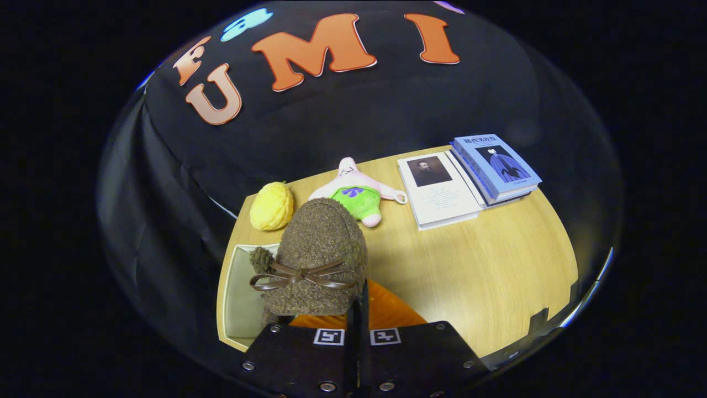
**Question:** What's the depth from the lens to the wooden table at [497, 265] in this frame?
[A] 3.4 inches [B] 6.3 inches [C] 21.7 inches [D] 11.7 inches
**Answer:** D

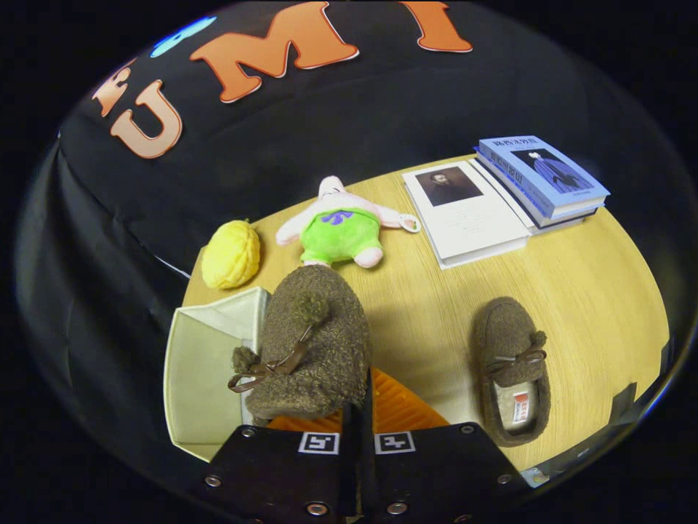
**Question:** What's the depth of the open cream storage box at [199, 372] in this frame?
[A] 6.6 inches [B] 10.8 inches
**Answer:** B

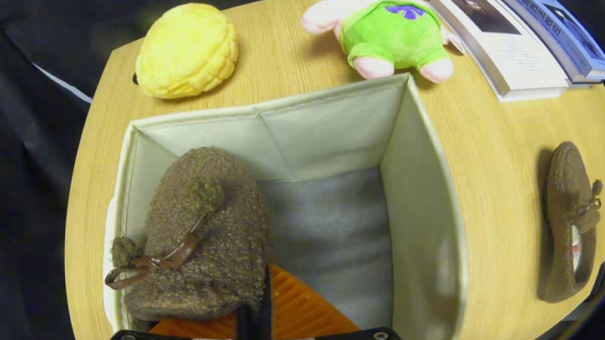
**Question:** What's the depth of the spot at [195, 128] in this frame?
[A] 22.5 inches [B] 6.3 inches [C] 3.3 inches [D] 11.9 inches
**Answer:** B

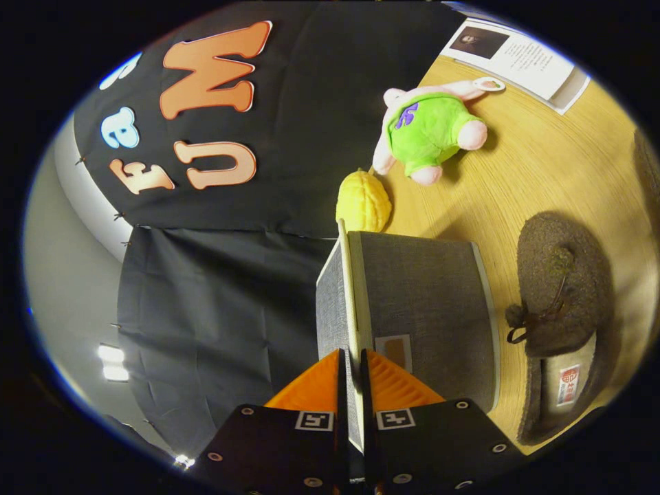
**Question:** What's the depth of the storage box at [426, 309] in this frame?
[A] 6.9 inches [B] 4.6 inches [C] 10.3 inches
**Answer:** A

